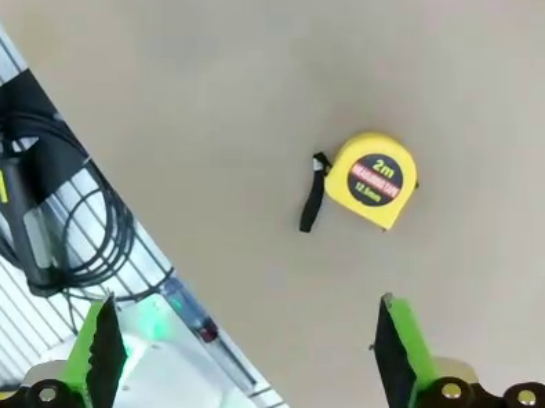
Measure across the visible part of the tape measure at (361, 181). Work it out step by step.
Physical span ~ 7.4 cm
Edges: (313, 183), (415, 179)
Apparent span = sqrt((415 - 313)**2 + (183 - 179)**2) = 102 px
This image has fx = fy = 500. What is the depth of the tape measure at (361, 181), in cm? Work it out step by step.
Distance from the camera = focal length * physical span / apparent span = 500 * 7.4 / 102 = 36.3 cm
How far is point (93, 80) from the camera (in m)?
0.38
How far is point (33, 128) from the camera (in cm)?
54.1
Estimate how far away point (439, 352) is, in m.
0.39
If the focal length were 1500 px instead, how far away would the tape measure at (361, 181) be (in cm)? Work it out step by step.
Distance from the camera = focal length * physical span / apparent span = 1500 * 7.4 / 102 = 108.8 cm
